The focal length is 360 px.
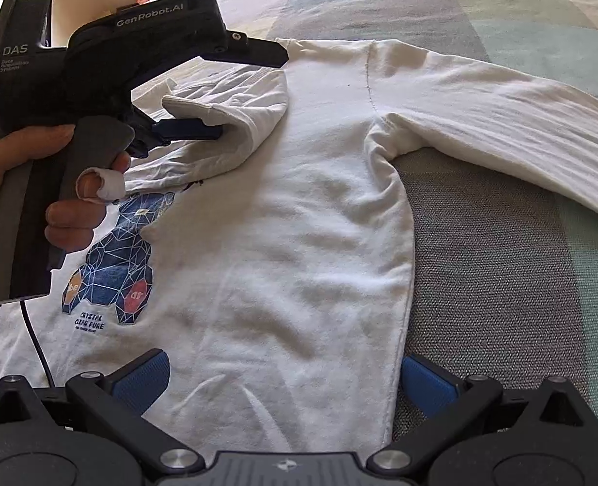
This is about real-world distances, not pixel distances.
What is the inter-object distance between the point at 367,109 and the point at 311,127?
43 mm

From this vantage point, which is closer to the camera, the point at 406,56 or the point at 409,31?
the point at 406,56

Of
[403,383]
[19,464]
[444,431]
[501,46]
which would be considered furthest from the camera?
[501,46]

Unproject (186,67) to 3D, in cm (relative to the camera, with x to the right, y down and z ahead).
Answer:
(-15.0, -24.2, 43.5)

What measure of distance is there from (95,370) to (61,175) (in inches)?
5.01

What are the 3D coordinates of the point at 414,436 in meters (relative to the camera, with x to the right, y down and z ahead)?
(0.023, 0.038, 0.061)

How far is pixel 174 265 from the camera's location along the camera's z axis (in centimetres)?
22.5

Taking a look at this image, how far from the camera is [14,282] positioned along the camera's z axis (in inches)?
5.11

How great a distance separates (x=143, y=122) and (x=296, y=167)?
0.12m

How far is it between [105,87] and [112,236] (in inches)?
5.74

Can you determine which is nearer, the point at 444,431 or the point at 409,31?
the point at 444,431

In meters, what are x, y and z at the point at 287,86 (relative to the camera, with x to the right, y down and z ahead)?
(-0.010, -0.140, 0.300)

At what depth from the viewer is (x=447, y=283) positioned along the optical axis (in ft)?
0.54

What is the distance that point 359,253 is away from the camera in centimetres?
18.4

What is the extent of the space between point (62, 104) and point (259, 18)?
410mm

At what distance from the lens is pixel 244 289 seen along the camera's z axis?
0.20 m

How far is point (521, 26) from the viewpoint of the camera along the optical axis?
0.27m

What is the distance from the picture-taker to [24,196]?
5.41 inches

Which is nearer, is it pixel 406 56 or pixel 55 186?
pixel 55 186

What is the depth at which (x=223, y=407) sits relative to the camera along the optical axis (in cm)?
16.1

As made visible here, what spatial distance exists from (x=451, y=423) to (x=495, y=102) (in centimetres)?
23.6

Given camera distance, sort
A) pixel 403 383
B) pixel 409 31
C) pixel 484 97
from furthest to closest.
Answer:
pixel 409 31 → pixel 484 97 → pixel 403 383

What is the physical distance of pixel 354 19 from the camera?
14.02 inches
